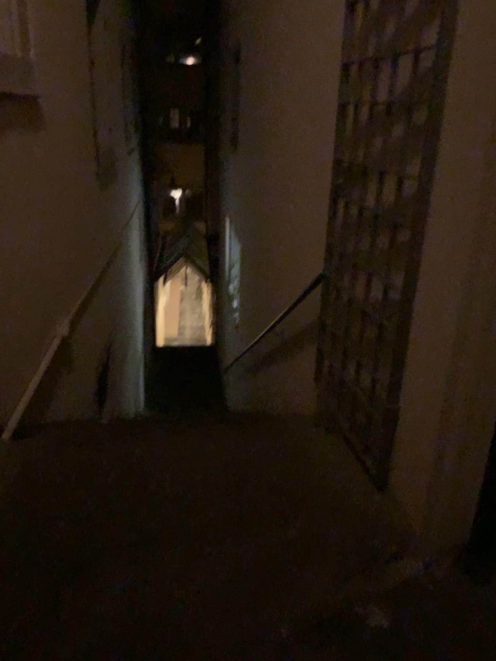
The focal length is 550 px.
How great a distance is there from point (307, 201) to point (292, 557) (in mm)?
2562

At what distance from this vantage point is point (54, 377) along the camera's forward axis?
3.86 m

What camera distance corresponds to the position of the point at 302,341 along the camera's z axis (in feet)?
12.9

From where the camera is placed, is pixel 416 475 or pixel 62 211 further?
pixel 62 211

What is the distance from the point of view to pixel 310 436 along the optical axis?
2506 mm

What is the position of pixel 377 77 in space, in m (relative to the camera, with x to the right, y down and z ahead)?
(0.49, -0.92, 2.05)

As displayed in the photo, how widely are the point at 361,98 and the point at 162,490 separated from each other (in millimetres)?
1734

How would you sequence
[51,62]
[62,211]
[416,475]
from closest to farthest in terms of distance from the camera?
[416,475], [51,62], [62,211]

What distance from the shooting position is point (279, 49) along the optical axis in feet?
13.1

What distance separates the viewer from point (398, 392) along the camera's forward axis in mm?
1914

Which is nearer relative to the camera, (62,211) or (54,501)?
(54,501)

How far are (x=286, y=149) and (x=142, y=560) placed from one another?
119 inches

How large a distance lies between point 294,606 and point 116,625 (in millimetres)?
516

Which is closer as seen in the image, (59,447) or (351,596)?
(351,596)

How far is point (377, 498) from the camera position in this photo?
2.09 metres

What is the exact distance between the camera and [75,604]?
1617 millimetres

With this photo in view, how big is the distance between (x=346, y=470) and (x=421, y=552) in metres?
0.51

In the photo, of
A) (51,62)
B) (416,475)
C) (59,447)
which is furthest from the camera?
(51,62)

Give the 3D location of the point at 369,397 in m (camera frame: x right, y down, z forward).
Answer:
(0.49, 0.30, 2.20)

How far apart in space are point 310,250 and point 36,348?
188 centimetres

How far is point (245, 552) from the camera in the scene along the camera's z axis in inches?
71.7

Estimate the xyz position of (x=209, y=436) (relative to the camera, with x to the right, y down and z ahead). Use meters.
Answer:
(-0.17, 0.51, 2.47)

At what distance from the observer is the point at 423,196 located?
1.70 metres
